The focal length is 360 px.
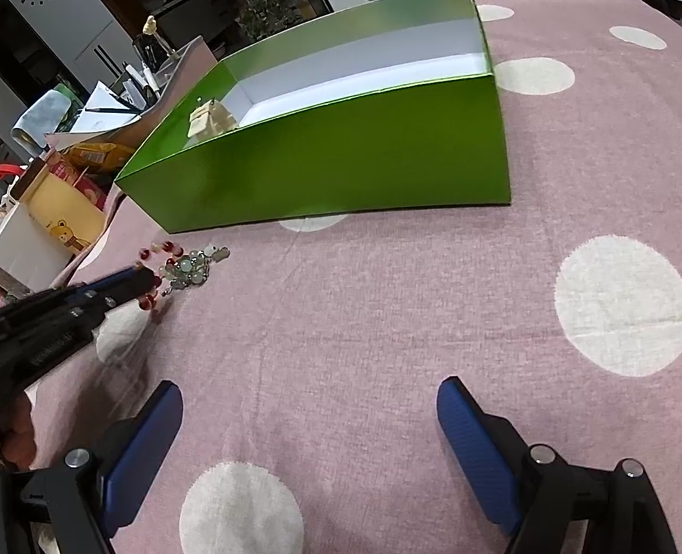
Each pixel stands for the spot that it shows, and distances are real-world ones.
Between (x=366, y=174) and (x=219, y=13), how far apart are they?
3.96 m

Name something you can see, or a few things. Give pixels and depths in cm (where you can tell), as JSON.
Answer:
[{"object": "bracelet", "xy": [189, 267]}, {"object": "green box", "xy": [335, 165], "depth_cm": 17.8}]

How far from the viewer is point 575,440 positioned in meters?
0.10

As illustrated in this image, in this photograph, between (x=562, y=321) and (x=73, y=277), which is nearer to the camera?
(x=562, y=321)

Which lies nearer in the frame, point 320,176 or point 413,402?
point 413,402

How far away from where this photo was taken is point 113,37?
1.79 metres

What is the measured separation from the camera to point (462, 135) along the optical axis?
5.55 inches

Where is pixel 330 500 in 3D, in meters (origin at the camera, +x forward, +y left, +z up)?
(0.122, 0.003, -0.089)

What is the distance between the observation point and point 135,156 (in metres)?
0.25

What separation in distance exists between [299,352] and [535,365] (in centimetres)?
10.8

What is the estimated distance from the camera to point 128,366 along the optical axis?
21.6cm

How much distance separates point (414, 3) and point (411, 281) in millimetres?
254

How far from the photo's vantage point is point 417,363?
144mm

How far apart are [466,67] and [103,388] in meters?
0.39

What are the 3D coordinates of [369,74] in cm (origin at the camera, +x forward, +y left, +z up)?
(31.1, -3.1, 19.9)

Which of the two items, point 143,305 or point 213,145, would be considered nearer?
point 213,145

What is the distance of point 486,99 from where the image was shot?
0.12m

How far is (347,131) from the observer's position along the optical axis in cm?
15.6
